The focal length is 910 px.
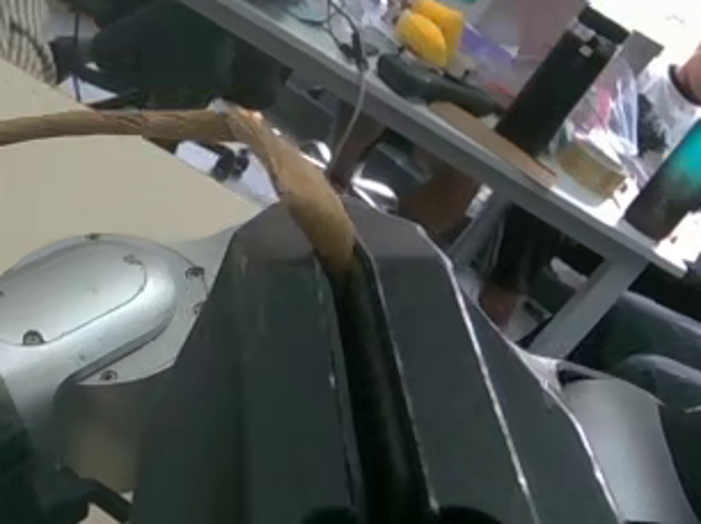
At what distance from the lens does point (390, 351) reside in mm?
70

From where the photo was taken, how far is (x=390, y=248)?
0.079 meters

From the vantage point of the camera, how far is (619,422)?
1.108ft

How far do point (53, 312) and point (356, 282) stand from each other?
0.165 m

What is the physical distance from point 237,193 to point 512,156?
60.9cm

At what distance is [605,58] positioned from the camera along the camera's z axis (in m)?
1.203

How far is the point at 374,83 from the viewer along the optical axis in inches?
47.88

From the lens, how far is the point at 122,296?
0.235 m

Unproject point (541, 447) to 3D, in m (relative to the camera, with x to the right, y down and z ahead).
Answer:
(0.013, 0.013, 0.068)

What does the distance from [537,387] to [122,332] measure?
0.566 ft

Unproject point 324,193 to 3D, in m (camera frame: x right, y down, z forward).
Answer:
(-0.003, -0.006, 0.083)

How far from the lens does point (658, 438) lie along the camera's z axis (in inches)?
13.29

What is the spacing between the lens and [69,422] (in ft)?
0.723

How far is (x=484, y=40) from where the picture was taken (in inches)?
58.03

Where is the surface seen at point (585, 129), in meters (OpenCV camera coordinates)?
(0.330, -0.192, 1.341)
